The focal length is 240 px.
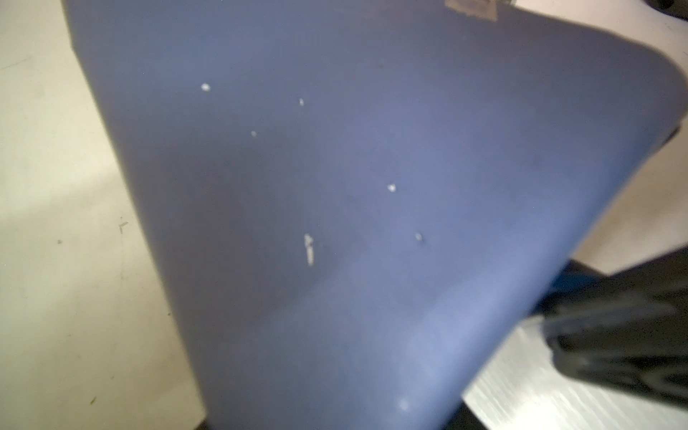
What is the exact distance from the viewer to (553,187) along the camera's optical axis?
0.050 metres

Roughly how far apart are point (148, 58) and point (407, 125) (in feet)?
0.219

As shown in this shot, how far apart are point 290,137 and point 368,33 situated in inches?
1.55

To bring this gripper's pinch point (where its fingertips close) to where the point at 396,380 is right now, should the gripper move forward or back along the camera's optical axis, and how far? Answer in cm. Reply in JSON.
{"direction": "back", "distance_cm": 5.4}

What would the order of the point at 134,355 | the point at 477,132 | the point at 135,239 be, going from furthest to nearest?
the point at 135,239
the point at 134,355
the point at 477,132

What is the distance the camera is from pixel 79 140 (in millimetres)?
148

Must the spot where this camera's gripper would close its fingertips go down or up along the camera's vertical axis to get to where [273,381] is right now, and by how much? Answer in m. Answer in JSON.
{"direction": "up", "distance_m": 0.024}

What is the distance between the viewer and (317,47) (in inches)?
2.52

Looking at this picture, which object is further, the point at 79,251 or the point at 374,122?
the point at 79,251

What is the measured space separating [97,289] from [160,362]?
0.047 meters

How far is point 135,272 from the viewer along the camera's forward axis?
117mm

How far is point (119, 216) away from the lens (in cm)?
12.9

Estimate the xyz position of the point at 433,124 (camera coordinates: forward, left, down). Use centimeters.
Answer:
(5.5, -2.1, -1.9)

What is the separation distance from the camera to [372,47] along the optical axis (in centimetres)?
6.5

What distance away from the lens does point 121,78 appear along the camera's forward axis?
0.197 feet

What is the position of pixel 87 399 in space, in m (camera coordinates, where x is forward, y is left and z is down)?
(0.096, 0.103, 0.070)

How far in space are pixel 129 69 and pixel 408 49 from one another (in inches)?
2.86

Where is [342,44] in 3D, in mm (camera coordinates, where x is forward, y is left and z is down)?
(65, 0, -43)

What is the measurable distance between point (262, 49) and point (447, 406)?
8.4 centimetres

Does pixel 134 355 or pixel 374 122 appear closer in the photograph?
pixel 374 122

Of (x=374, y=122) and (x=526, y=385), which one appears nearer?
(x=374, y=122)

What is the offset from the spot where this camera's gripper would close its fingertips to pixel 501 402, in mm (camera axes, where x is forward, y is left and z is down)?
(9, -68, 25)

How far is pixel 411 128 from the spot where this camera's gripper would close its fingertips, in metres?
0.081

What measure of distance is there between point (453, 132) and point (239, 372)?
0.204ft

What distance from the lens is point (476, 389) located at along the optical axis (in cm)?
10.4

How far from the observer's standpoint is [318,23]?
6.8 cm

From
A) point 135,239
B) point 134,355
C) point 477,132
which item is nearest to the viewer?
point 477,132
